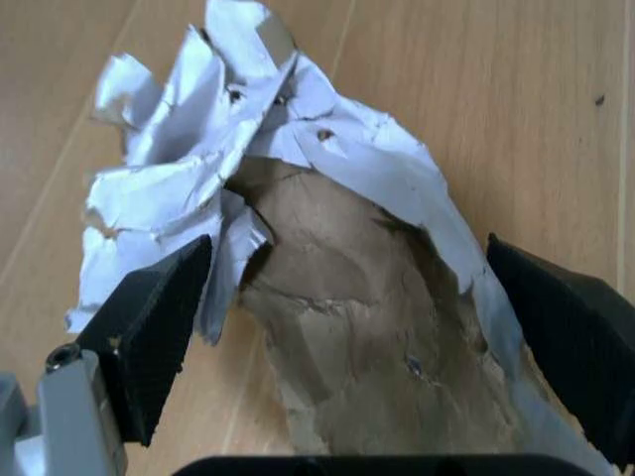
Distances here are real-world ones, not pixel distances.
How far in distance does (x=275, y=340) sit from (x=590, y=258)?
0.144 metres

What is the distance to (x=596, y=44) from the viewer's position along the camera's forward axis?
0.560 ft

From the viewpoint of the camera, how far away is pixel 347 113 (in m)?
0.136

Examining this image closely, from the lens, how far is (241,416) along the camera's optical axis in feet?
0.482

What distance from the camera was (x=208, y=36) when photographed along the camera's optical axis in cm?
15.2

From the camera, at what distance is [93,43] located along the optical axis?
0.225 metres

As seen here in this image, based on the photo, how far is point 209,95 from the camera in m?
0.142

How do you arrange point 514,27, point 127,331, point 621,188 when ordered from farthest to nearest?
point 514,27 → point 621,188 → point 127,331

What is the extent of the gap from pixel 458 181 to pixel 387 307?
7.3 cm

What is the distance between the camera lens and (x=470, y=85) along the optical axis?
17.5cm

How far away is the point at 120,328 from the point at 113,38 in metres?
0.217

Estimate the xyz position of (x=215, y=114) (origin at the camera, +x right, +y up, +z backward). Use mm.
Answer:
(-43, 42, -142)

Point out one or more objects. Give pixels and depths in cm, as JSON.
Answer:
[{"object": "crumpled white-and-brown wrapper", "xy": [346, 297], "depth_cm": 12.7}]

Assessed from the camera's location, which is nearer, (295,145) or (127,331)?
(127,331)

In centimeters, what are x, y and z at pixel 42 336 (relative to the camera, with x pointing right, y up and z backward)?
(-14.7, -3.9, -17.2)

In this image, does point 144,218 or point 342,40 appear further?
point 342,40

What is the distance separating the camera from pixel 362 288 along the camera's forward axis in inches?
4.94

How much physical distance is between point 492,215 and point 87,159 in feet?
0.768
